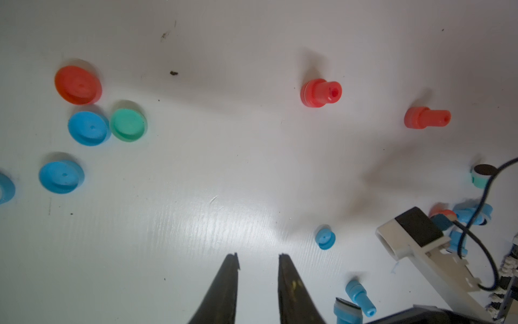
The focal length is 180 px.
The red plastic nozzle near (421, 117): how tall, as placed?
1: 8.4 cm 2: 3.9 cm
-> 2
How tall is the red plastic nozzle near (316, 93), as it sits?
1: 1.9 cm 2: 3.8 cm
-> 2
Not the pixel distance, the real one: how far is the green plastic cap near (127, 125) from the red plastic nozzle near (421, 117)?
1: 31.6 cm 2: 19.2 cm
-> 1
